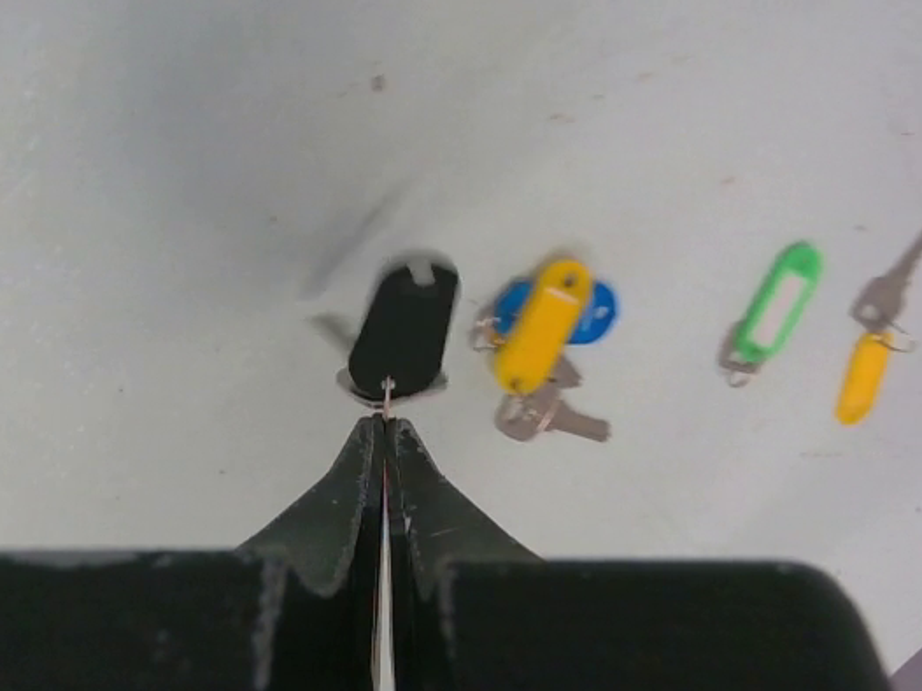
<question>Moving the green-headed key at x=772, y=302 away from the photo's centre by pulling: which side is the puller on, left or right?
a) right
b) left</question>
<answer>a</answer>
<question>If a push sent the black-headed key at x=402, y=330 sliding away from the yellow-headed key at x=866, y=377, which direction would it head from the camera's viewpoint, left or right?
a) left
b) right</question>
<answer>a</answer>
<question>To push the yellow-headed key at x=866, y=377 away from the blue-and-yellow-headed key at x=547, y=328, which side of the yellow-headed key at x=866, y=377 does my hand go on, right or left, from the camera's view?
a) right
b) left</question>
<answer>b</answer>
<question>In a mirror-image copy of this photo, is the green-headed key at x=772, y=302 to the left or right of the blue-and-yellow-headed key at x=547, y=328?
a) right
b) left</question>
<answer>b</answer>
